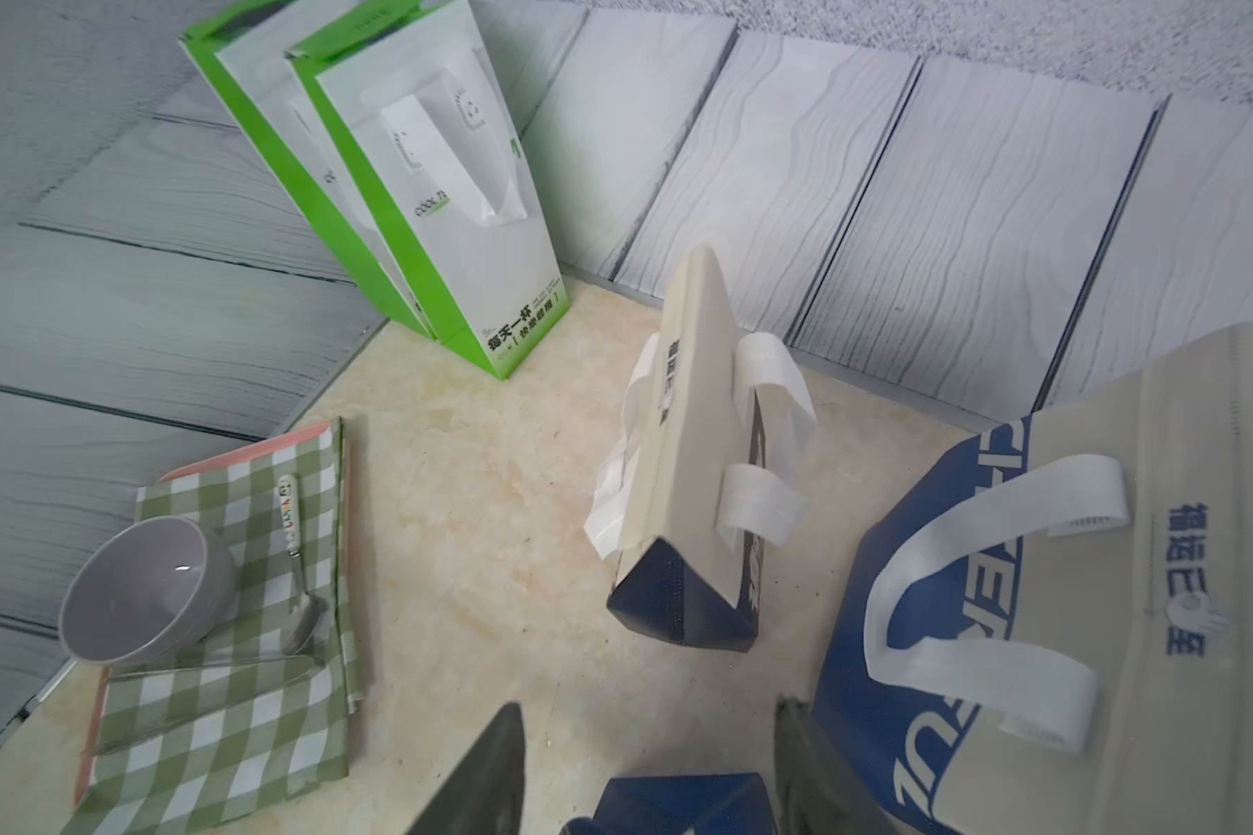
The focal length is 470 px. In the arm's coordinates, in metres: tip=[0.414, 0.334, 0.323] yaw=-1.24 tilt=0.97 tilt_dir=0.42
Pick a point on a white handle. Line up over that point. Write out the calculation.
White handle: at (1068, 496)
Where the gripper would land: (702, 719)
Gap right in the image ~ 0.164 m
Gap up in the image ~ 0.078 m
Image right, in the arm's axes = (cos(yaw), sin(yaw)) = (cos(-1.24), sin(-1.24)) = (0.325, -0.946)
Image up, in the arm's axes = (-sin(yaw), cos(yaw)) = (0.946, 0.325)
Move = gap right * image right + gap up * image up = 0.164 * (0.325, -0.946) + 0.078 * (0.946, 0.325) = (0.127, -0.130) m
Target = tip + move = (0.414, 0.334) + (0.127, -0.130) = (0.541, 0.204) m
Distance to move = sqrt(0.127**2 + (-0.130)**2) = 0.182 m
Lined up already (within 0.02 m)? 0.182 >= 0.02, so no
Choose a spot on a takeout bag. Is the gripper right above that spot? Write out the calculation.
Takeout bag: at (696, 494)
Where the gripper would land: (702, 719)
Gap right in the image ~ 0.008 m
Gap up in the image ~ 0.066 m
Image right, in the arm's axes = (cos(yaw), sin(yaw)) = (cos(-1.24), sin(-1.24)) = (0.325, -0.946)
Image up, in the arm's axes = (-sin(yaw), cos(yaw)) = (0.946, 0.325)
Move = gap right * image right + gap up * image up = 0.008 * (0.325, -0.946) + 0.066 * (0.946, 0.325) = (0.065, 0.014) m
Target = tip + move = (0.414, 0.334) + (0.065, 0.014) = (0.479, 0.348) m
Distance to move = sqrt(0.065**2 + 0.014**2) = 0.066 m
Lined up (within 0.02 m)? 0.066 >= 0.02, so no
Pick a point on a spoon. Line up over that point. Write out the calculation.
Spoon: at (297, 630)
Where the gripper would land: (702, 719)
Gap right in the image ~ -0.338 m
Gap up in the image ~ 0.057 m
Image right, in the arm's axes = (cos(yaw), sin(yaw)) = (cos(-1.24), sin(-1.24)) = (0.325, -0.946)
Image up, in the arm's axes = (-sin(yaw), cos(yaw)) = (0.946, 0.325)
Move = gap right * image right + gap up * image up = -0.338 * (0.325, -0.946) + 0.057 * (0.946, 0.325) = (-0.056, 0.338) m
Target = tip + move = (0.414, 0.334) + (-0.056, 0.338) = (0.358, 0.672) m
Distance to move = sqrt((-0.056)**2 + 0.338**2) = 0.343 m
Lined up already (within 0.02 m)? 0.343 >= 0.02, so no
